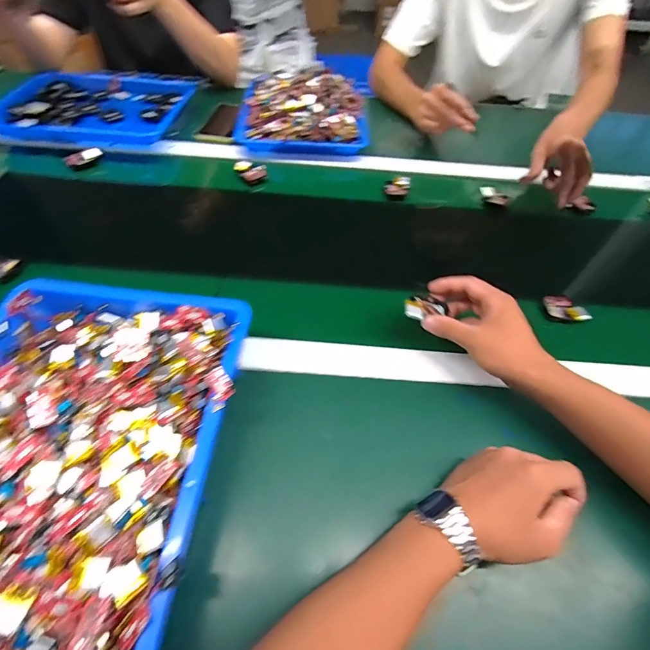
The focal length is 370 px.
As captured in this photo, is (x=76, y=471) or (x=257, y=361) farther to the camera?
(x=257, y=361)

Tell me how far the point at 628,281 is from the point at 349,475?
31.18 inches

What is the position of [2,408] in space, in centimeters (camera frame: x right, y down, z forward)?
(-28.3, 7.3, 32.4)

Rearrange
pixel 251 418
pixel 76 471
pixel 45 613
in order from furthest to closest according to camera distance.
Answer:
pixel 251 418, pixel 76 471, pixel 45 613

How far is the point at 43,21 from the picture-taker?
2.502ft

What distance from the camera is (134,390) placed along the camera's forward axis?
324mm

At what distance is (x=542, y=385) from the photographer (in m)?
0.344

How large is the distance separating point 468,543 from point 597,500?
169mm

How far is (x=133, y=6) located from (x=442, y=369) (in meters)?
0.771

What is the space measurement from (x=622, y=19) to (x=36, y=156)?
3.596ft

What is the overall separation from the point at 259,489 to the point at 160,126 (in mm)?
675

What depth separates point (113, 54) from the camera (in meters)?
0.870

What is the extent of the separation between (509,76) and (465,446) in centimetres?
86.3

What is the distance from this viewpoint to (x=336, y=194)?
64.0 centimetres

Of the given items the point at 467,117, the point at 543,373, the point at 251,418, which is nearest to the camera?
the point at 543,373

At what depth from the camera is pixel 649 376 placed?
16.69 inches

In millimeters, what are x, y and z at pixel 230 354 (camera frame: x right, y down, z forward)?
(-91, 29, 355)

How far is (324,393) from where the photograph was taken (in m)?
0.410

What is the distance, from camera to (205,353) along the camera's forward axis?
1.191ft

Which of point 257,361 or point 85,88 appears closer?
point 257,361

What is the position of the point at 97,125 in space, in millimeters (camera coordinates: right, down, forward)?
(-415, -364, 673)

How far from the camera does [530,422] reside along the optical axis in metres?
0.383

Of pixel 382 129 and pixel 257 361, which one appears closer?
pixel 257 361
